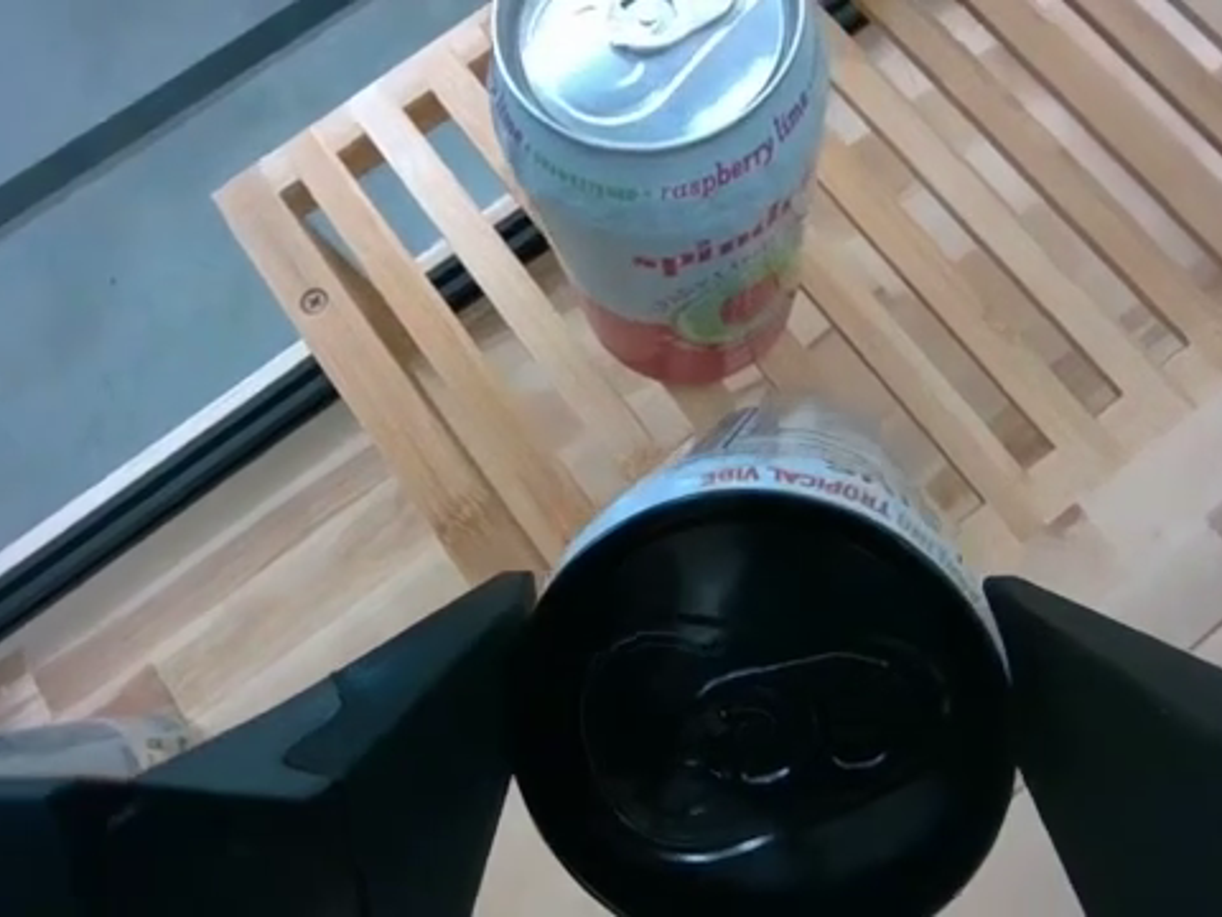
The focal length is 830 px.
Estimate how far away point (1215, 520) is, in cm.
39.9
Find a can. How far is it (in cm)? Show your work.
Pixel: (765, 765)
Opposite edges: (518, 657), (1004, 657)
Apparent size = 1004 - 518 = 486 px
True size ~ 5.4 cm
Depth = focal length * true size / apparent size = 830 * 5.4 / 486 = 9.2 cm
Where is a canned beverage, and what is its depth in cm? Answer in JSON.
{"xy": [658, 92], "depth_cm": 13.8}
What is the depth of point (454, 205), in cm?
26.9
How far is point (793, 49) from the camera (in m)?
0.139
